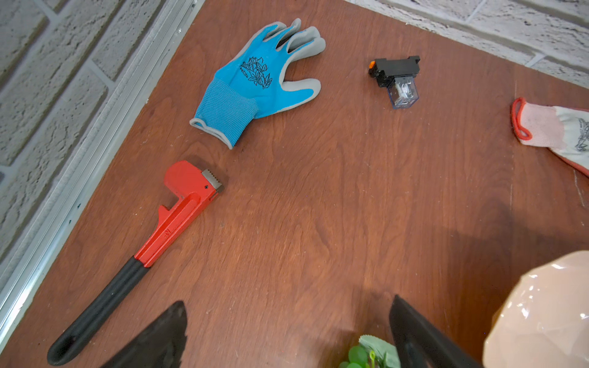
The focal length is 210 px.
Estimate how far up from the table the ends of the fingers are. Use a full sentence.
To bring its tips level with the table, the hand must descend 15.4 centimetres.
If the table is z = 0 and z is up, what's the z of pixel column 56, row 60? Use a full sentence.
Relative to the table, the height of pixel column 56, row 60 is 4.1 centimetres.
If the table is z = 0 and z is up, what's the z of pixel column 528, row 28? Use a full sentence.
Measured up from the table, pixel column 528, row 28 is at 4.1 centimetres.
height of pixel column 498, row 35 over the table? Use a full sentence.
Measured up from the table, pixel column 498, row 35 is at 2.1 centimetres.
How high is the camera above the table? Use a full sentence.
The camera is 25.9 centimetres above the table.
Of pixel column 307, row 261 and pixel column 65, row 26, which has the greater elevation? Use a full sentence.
Of pixel column 307, row 261 and pixel column 65, row 26, pixel column 65, row 26 is higher.
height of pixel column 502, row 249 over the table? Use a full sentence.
Measured up from the table, pixel column 502, row 249 is at 0.0 centimetres.
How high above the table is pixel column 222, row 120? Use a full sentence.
Relative to the table, the height of pixel column 222, row 120 is 2.0 centimetres.
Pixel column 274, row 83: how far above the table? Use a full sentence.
Relative to the table, the height of pixel column 274, row 83 is 2.0 centimetres.
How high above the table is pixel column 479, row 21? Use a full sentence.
Relative to the table, the height of pixel column 479, row 21 is 2.8 centimetres.
